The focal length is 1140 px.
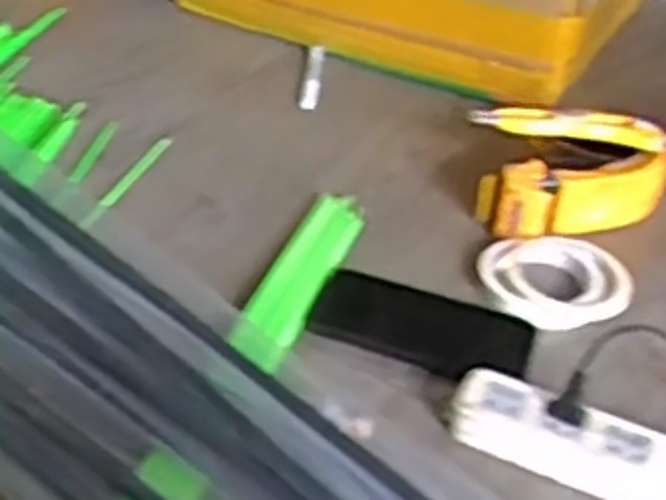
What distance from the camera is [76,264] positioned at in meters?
0.843

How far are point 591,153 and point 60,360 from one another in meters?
0.472

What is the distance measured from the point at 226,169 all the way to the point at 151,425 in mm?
349

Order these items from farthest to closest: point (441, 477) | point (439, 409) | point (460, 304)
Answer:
point (460, 304), point (439, 409), point (441, 477)

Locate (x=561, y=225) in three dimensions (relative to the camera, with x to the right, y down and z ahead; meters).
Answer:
(0.181, -0.020, 0.939)

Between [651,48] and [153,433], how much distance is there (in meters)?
0.633

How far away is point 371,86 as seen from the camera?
3.682 ft

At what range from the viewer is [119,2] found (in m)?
1.210

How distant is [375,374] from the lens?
2.771ft

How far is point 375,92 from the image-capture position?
1.118 meters

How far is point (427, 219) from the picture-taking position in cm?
98.9

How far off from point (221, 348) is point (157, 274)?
0.088 meters

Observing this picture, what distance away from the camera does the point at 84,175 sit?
0.990m

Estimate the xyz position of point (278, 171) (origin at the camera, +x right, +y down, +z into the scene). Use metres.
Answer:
(-0.050, -0.072, 1.045)

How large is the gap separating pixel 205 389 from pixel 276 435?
59 millimetres

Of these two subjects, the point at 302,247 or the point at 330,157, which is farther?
the point at 330,157

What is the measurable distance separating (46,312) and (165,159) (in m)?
0.255

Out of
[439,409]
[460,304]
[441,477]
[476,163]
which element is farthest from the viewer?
[476,163]

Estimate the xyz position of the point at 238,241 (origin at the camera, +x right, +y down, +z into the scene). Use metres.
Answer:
(-0.079, -0.008, 0.954)

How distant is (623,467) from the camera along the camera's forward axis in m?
0.761

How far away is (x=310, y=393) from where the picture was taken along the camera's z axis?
77.2 cm

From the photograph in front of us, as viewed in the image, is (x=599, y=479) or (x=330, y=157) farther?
(x=330, y=157)

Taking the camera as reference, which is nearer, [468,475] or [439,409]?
[468,475]
